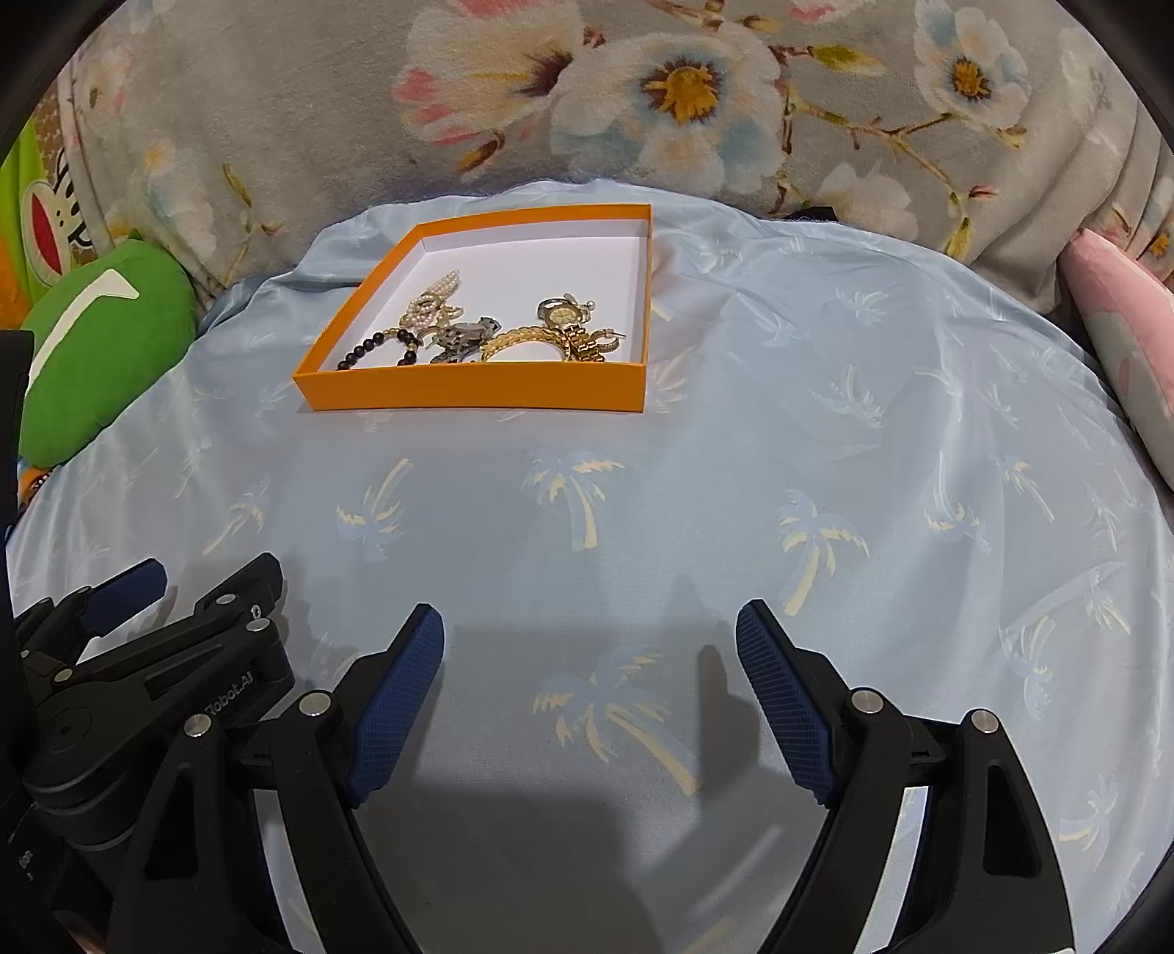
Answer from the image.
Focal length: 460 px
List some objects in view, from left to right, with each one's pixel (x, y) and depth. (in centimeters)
- gold bracelet: [500, 342], 25.5 cm
- orange box: [510, 261], 32.0 cm
- floral blanket: [932, 492], 16.6 cm

